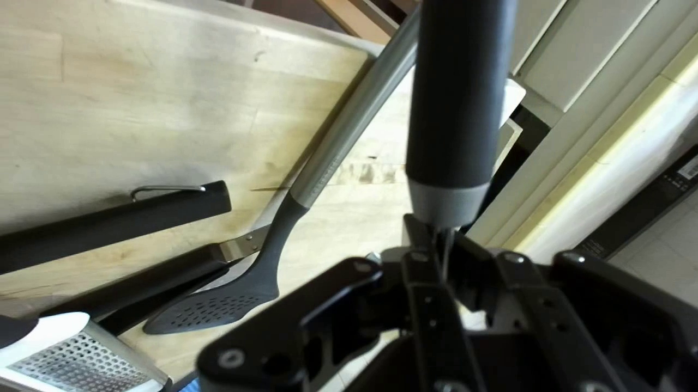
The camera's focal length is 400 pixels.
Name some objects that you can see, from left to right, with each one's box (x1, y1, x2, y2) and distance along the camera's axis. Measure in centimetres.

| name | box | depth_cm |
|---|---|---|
| black handled kitchen tool | [0, 181, 231, 274] | 21.7 |
| black handled kitchen tool | [0, 312, 172, 392] | 28.8 |
| metal grater | [6, 321, 169, 392] | 30.8 |
| black handled kitchen tool | [41, 226, 269, 335] | 29.0 |
| gray slotted spatula | [143, 7, 420, 334] | 35.4 |
| black handled kitchen tool | [406, 0, 516, 278] | 12.4 |

